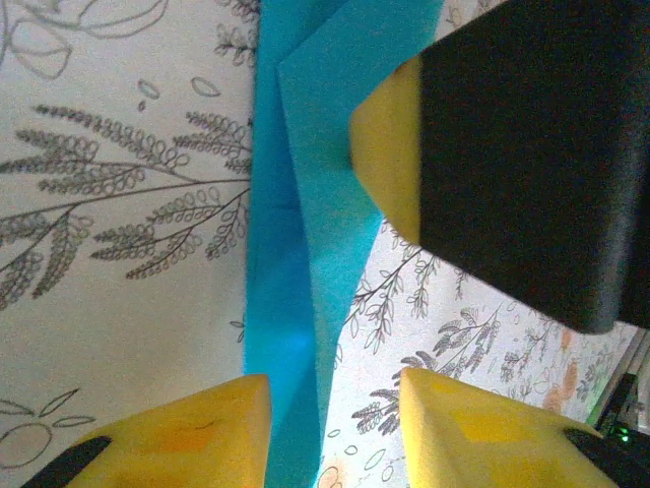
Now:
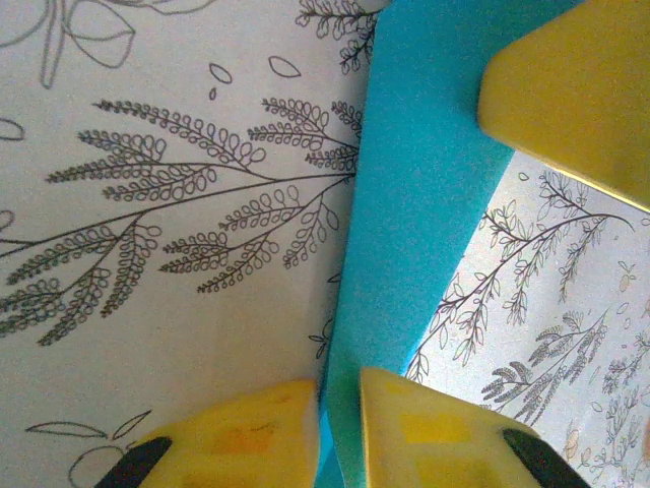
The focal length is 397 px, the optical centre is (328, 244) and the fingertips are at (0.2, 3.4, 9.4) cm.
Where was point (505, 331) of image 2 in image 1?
[410, 324]
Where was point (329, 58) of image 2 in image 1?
[245, 83]
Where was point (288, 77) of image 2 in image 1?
[209, 96]
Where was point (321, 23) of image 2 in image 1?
[237, 54]
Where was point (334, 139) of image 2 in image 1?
[250, 150]
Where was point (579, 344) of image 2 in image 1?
[476, 336]
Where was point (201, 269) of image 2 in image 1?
[130, 258]
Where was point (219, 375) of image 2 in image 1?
[146, 356]
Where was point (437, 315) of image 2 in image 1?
[349, 307]
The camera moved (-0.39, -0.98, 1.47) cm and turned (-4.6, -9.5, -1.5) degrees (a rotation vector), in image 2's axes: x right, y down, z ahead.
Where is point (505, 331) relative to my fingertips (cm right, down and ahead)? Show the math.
Same point in image 1: (410, 324)
Lens distortion: small
Corrected for the turn = (410, 324) rotated by (4.6, 9.5, 1.5) degrees = (478, 297)
Parallax in y = 297 - 331 = -34 px
Pixels from centre = 297 - 244 = 53 px
Depth = (focal length * move down - pixels from centre * move ahead) / parallax = (397 * (-0.98) - 53 * 1.47) / (-34) = (-389.06 - 77.91) / (-34) = -466.97 / (-34) = 13.7 cm
Right of the camera = (x - centre x) * depth / focal length = (505 - 328) * 13.7 / 397 = 6.1 cm
Down from the camera = (y - centre y) * depth / focal length = (331 - 244) * 13.7 / 397 = 3.0 cm
Offset = (right, down, depth) - fingertips = (6.1, 3.0, 13.7) - (0.2, 3.4, 9.4) = (5.9, -0.4, 4.3) cm
Between the fingers? no
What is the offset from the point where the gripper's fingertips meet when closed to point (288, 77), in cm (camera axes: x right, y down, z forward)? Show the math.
Same point in image 1: (209, 96)
Lens distortion: small
Corrected for the turn = (209, 96) rotated by (4.6, 9.5, 1.5) degrees = (279, 62)
Parallax in y = 62 - 77 = -15 px
Pixels from centre = 62 - 244 = -182 px
Depth = (focal length * move down - pixels from centre * move ahead) / parallax = (397 * (-0.98) - (-182) * 1.47) / (-15) = (-389.06 - (-267.54)) / (-15) = -121.52 / (-15) = 8.1 cm
Right of the camera = (x - centre x) * depth / focal length = (288 - 328) * 8.1 / 397 = -0.8 cm
Down from the camera = (y - centre y) * depth / focal length = (77 - 244) * 8.1 / 397 = -3.4 cm
Offset = (right, down, depth) - fingertips = (-0.8, -3.4, 8.1) - (0.2, 3.4, 9.4) = (-1.0, -6.8, -1.3) cm
Between the fingers? no
